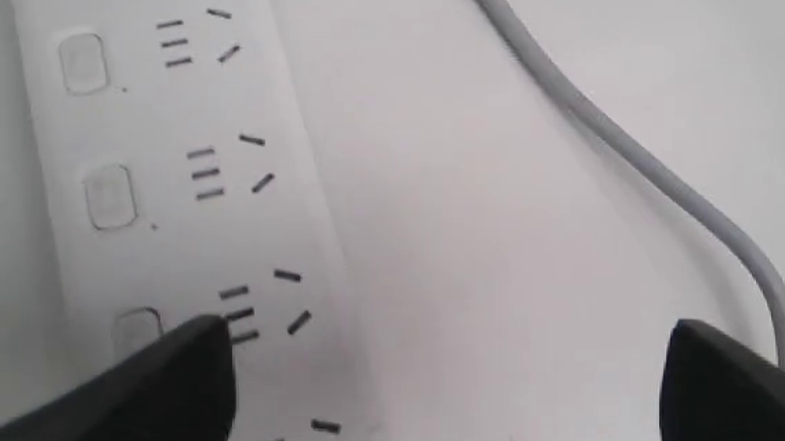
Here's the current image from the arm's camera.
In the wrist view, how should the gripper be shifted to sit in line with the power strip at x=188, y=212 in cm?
7.2 cm to the left and 0.6 cm up
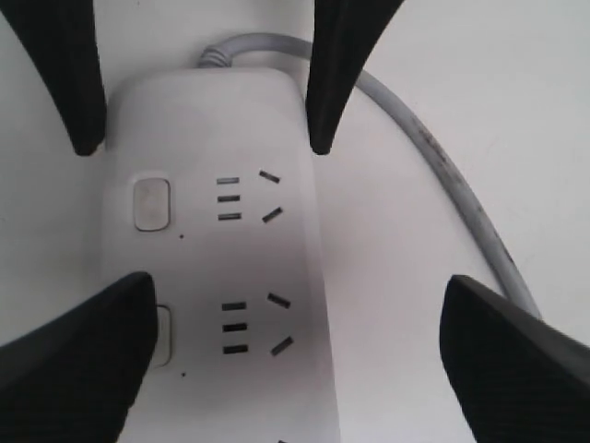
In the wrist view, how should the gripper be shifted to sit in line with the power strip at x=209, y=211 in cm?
3.1 cm to the left and 1.5 cm up
